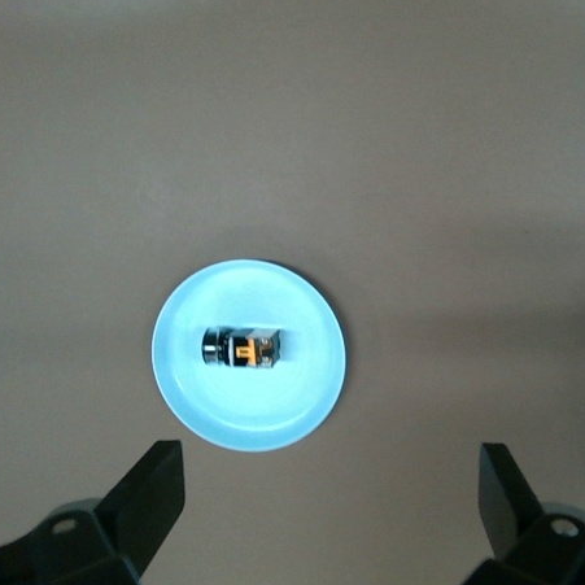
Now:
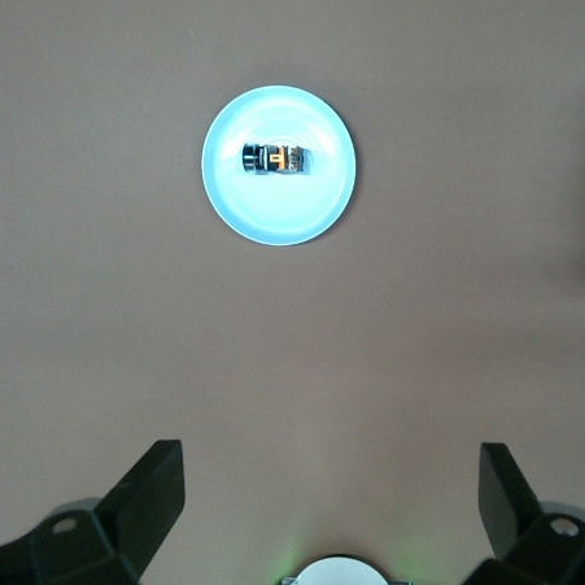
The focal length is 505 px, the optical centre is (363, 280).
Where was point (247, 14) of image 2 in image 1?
[205, 170]
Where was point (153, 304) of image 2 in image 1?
hidden
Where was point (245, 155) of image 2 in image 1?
[206, 344]
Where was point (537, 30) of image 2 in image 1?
[566, 186]
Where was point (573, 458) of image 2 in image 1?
out of view
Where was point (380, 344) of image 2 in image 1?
[381, 559]
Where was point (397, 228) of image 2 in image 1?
[399, 423]
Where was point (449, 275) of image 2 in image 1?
[465, 477]
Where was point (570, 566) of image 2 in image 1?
on the gripper
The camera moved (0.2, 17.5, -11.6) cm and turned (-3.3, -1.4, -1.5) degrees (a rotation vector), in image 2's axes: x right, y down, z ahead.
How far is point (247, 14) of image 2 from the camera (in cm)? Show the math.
In image 1: (205, 170)
Lens distortion: small
Corrected for the turn = (205, 170) rotated by (3.3, 1.4, 1.5) degrees = (220, 136)
Shift in y = 136 - 14 = 122 px
Pixels from centre = 136 - 280 = -144 px
Depth = (focal length * move down - pixels from centre * move ahead) / shift = (505 * 17.5 - (-144) * (-11.6)) / 122 = (8837.5 - 1670.4) / 122 = 7167.1 / 122 = 58.7 cm
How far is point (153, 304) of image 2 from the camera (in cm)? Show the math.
In image 1: hidden, so can't triangulate
Estimated depth: about 65.4 cm
